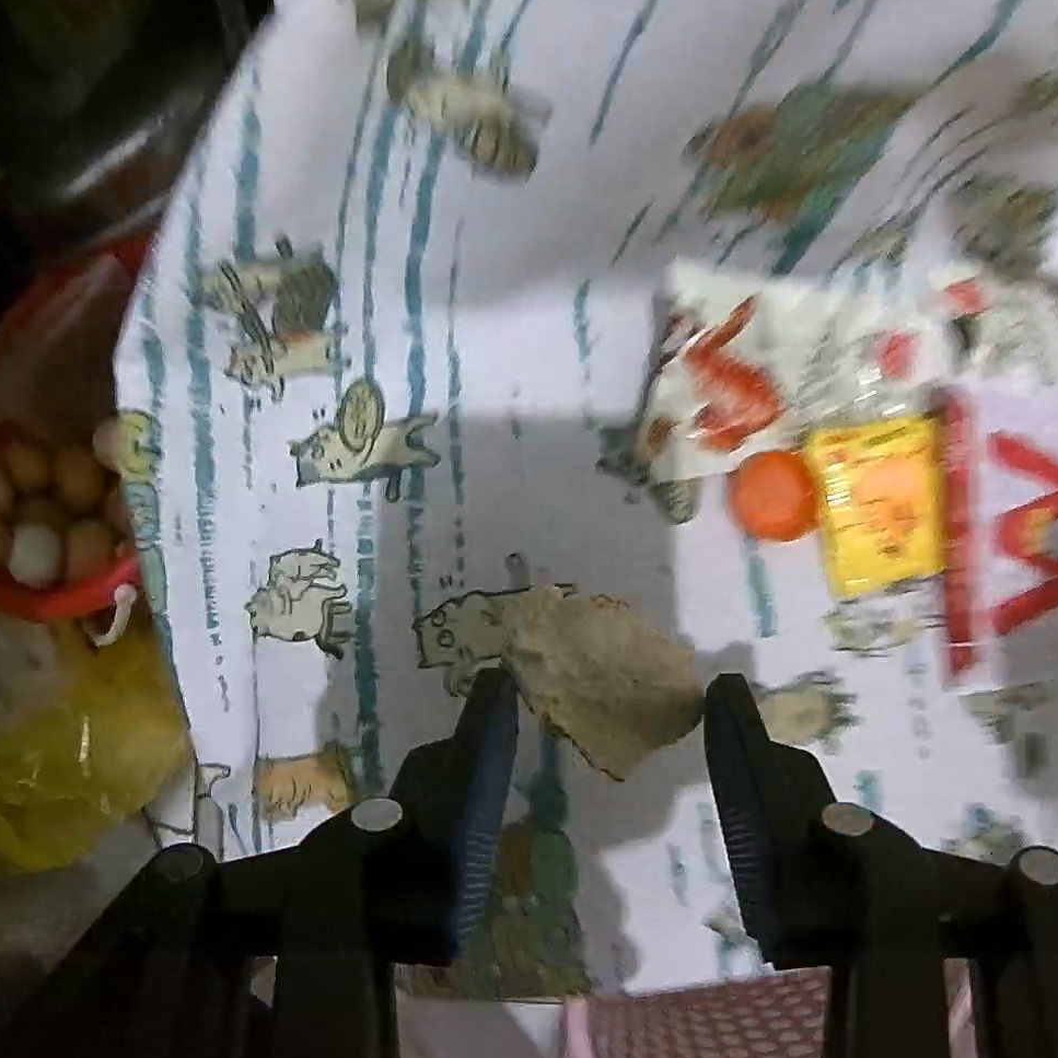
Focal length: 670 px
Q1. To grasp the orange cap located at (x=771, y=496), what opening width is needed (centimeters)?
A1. about 3 cm

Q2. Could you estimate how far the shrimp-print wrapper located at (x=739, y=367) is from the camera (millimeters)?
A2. about 217 mm

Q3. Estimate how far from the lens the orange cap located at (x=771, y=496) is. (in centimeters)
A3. about 22 cm

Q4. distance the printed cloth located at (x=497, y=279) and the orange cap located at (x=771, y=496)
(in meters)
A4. about 0.12 m

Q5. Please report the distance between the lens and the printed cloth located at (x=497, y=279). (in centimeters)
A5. about 21 cm

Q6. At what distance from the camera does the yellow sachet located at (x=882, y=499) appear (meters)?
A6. about 0.22 m

